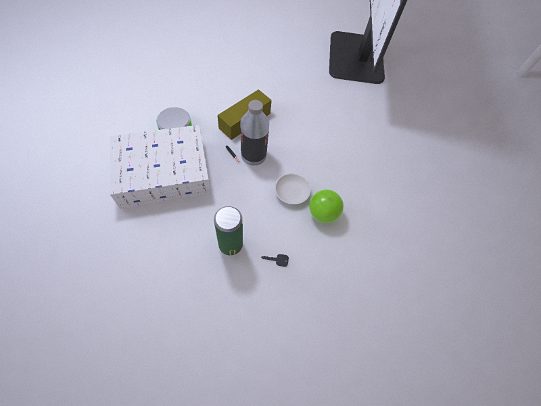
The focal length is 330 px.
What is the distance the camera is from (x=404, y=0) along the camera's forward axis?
65.7 cm

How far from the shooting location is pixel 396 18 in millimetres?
690

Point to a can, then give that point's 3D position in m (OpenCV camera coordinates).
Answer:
(228, 230), at (-0.076, 0.050, 0.609)

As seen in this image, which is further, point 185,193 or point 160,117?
point 160,117

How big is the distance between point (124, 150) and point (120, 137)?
4.0 centimetres

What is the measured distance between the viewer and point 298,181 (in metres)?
0.818

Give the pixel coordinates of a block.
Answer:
(237, 111)

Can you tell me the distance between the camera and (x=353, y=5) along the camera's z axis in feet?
3.939

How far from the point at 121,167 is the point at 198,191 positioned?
173mm

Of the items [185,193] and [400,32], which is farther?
[400,32]

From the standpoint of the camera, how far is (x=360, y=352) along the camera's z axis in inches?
25.49

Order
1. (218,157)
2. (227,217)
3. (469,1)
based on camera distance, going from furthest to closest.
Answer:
(469,1), (218,157), (227,217)

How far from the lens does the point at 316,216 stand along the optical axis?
737mm

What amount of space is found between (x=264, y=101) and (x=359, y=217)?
384 millimetres

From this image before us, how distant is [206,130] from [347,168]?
1.250 feet

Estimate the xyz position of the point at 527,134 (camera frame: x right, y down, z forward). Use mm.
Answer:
(730, -193, 952)

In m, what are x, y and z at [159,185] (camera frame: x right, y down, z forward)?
(-0.239, -0.037, 0.719)

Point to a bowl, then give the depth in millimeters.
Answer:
(292,188), 811 millimeters

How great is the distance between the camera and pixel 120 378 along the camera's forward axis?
23.64 inches

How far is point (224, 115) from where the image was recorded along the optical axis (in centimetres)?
84.6
